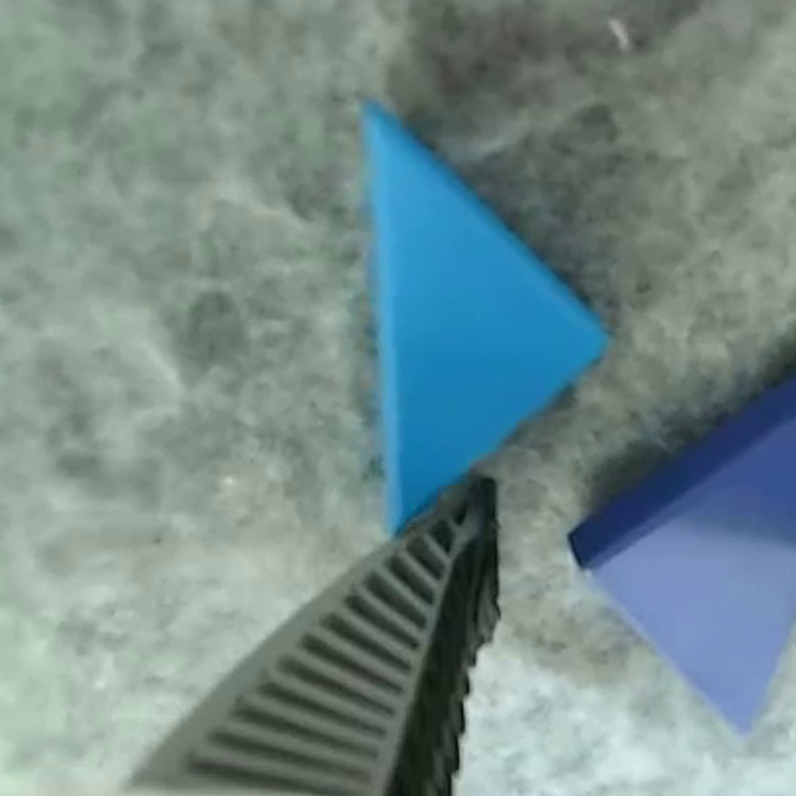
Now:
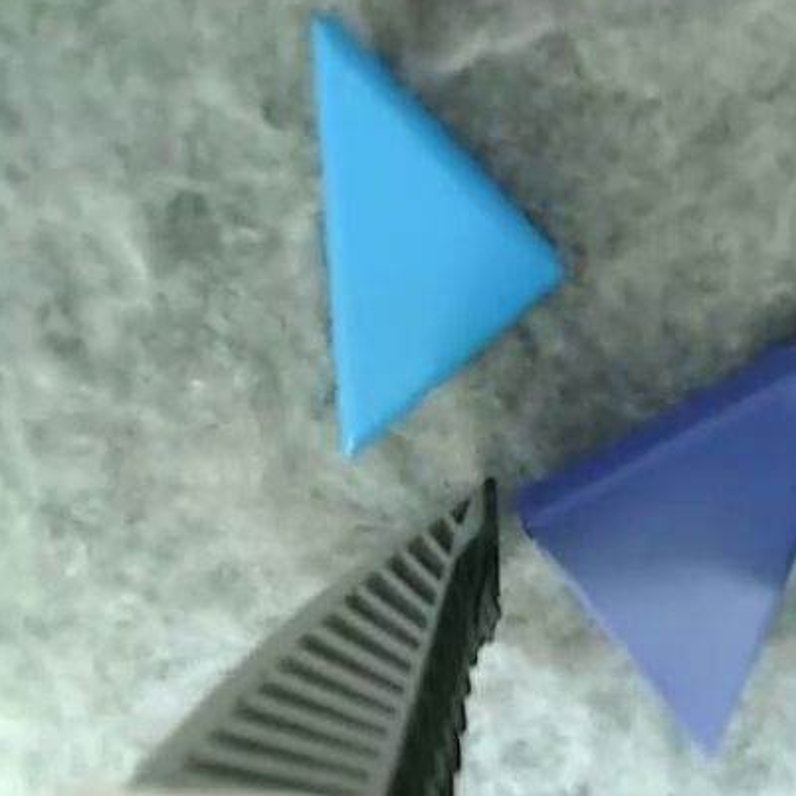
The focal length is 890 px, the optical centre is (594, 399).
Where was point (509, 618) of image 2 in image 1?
[553, 647]
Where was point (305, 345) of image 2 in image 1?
[341, 427]
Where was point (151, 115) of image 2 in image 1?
[164, 218]
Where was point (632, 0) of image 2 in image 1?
[663, 68]
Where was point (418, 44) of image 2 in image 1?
[458, 124]
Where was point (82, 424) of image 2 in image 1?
[103, 540]
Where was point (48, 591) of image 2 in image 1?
[75, 708]
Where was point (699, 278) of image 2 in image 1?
[722, 315]
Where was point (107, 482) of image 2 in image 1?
[135, 592]
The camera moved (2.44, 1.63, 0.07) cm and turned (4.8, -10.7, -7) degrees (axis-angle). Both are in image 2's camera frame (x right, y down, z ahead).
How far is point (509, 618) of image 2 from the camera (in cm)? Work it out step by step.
Same point in image 1: (553, 647)
Lens distortion: small
Without the rotation = (553, 647) rotated by (-4.8, 10.7, 7) degrees = (685, 734)
Shift in x = 685 - 509 = 176 px
Pixels from centre = 685 - 594 = 91 px
Depth = (focal length * move right - pixels from centre * move ahead) / shift = (890 * 2.44 - 91 * 0.07) / 176 = (2171.6 - 6.37) / 176 = 2165.23 / 176 = 12.3 cm
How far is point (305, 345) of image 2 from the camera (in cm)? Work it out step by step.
Same point in image 1: (341, 427)
Lens distortion: small
Without the rotation = (341, 427) rotated by (-4.8, 10.7, 7) degrees = (506, 480)
Shift in x = 506 - 305 = 201 px
Pixels from centre = 506 - 594 = -88 px
Depth = (focal length * move right - pixels from centre * move ahead) / shift = (890 * 2.44 - (-88) * 0.07) / 201 = (2171.6 - (-6.16)) / 201 = 2177.76 / 201 = 10.8 cm
